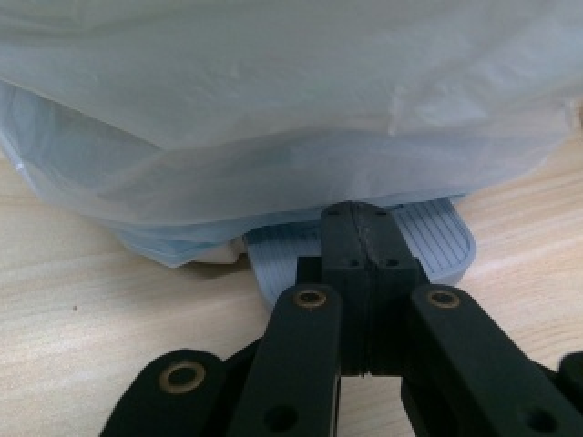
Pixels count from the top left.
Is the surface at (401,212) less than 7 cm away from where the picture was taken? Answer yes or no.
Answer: no
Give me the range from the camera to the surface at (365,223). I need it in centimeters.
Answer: 9.7
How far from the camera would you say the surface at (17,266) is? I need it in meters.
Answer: 0.152
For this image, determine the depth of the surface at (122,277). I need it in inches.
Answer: 5.8
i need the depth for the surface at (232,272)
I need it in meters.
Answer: 0.148
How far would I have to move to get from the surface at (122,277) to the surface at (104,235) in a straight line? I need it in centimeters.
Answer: 2.2
